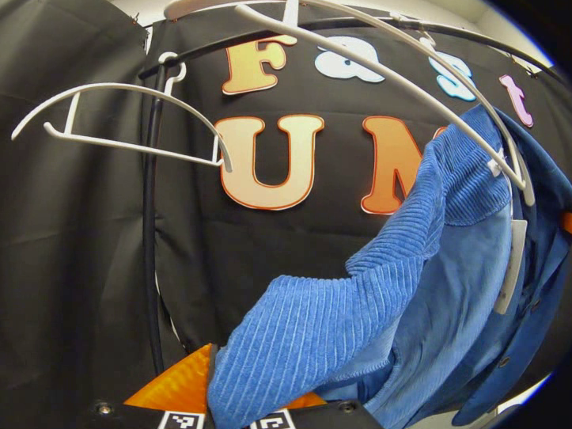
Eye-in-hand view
Operator: Order the spot at pixel 297,150 and the spot at pixel 153,70 by distance to the camera: which is closest?
Robot: The spot at pixel 153,70.
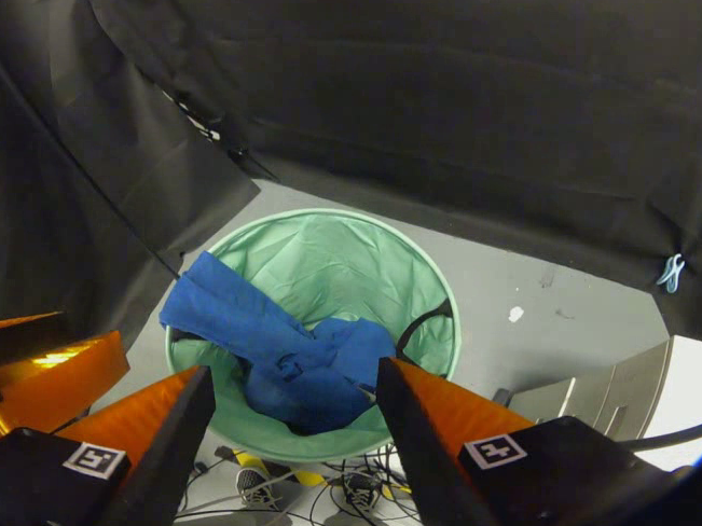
Operator: Order the spot at pixel 88,321 and the spot at pixel 30,70 by distance to the camera: which is closest?
Robot: The spot at pixel 30,70.
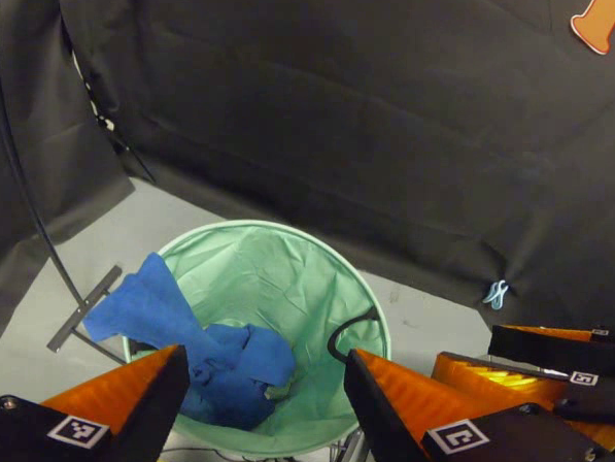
Operator: Order the spot at pixel 401,246 and the spot at pixel 489,156 by distance to the camera: which is closest?
Robot: The spot at pixel 489,156.
